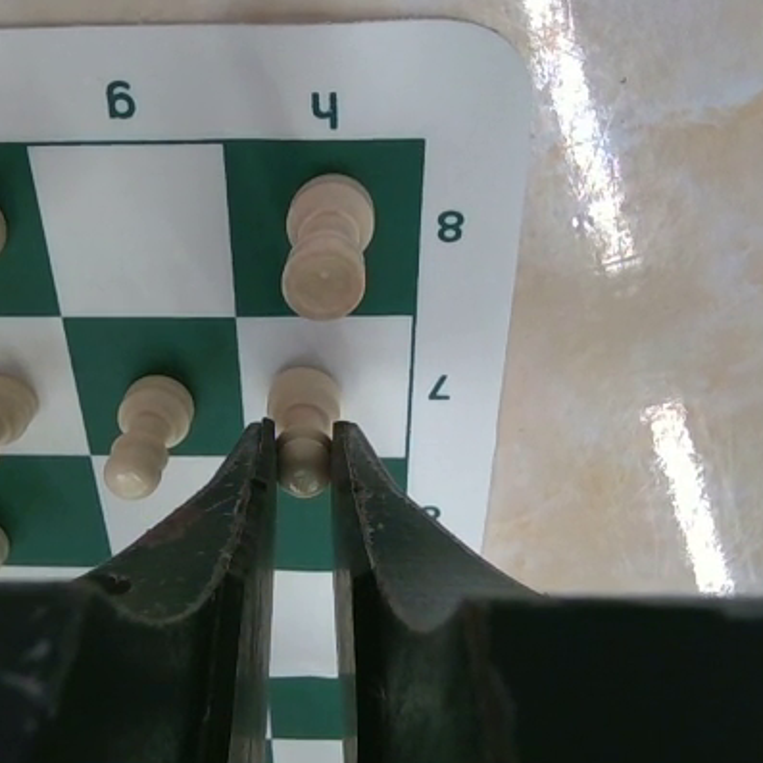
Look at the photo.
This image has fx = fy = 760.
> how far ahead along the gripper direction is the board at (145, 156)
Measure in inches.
1.4 in
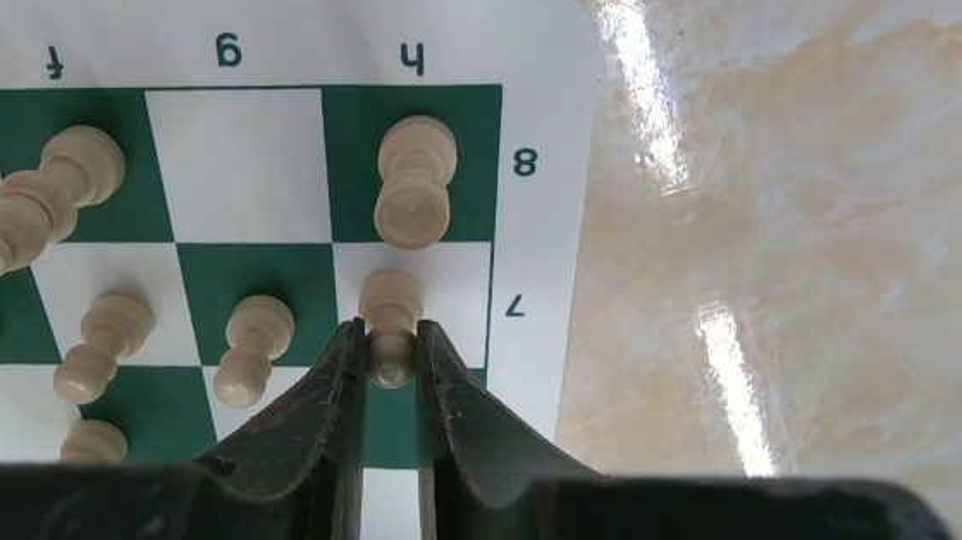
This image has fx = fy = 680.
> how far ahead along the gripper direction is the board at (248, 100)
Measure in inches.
1.3 in
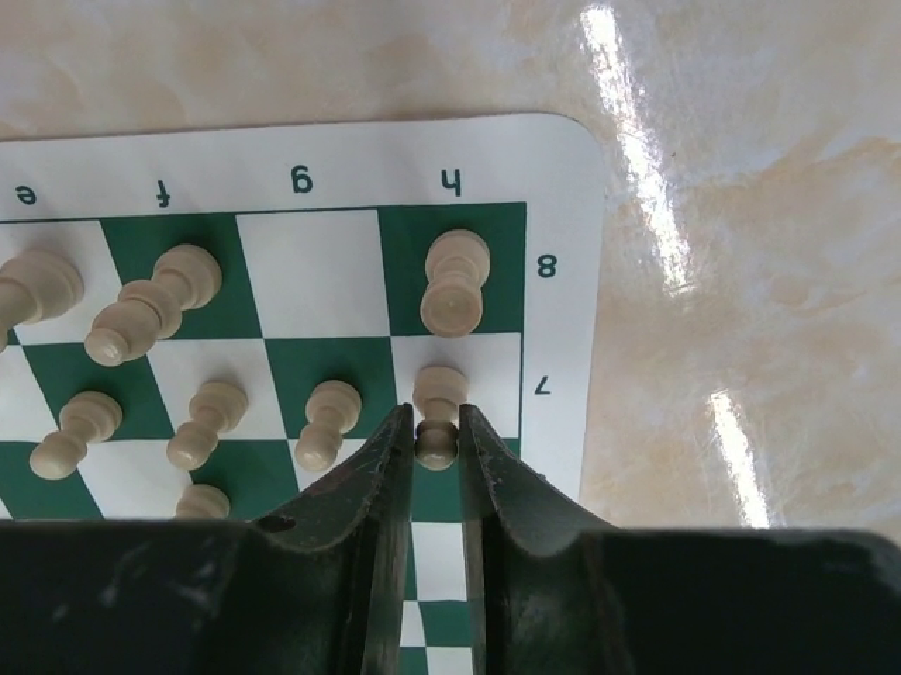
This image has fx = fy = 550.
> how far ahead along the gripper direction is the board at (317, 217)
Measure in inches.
1.4 in
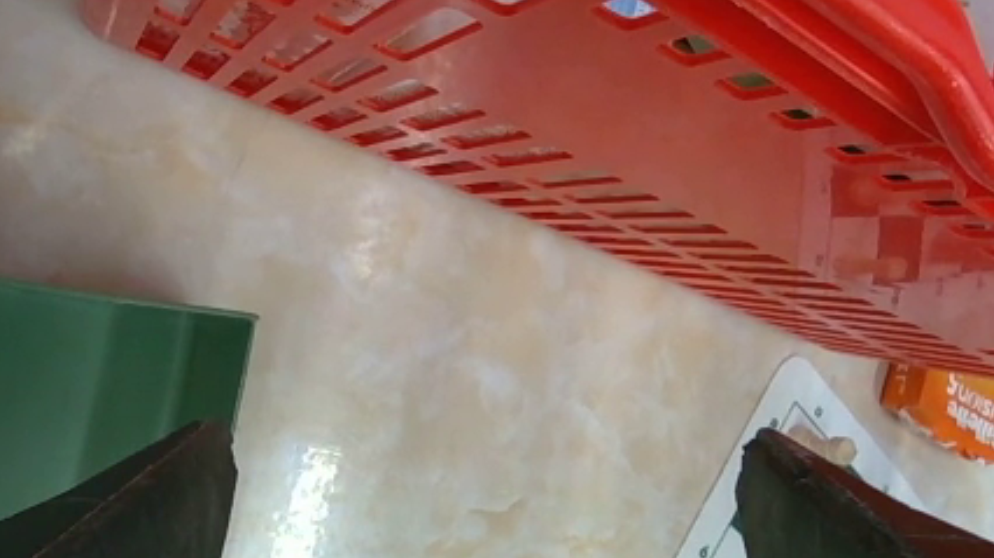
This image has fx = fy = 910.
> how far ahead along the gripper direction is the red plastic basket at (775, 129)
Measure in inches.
2.8 in
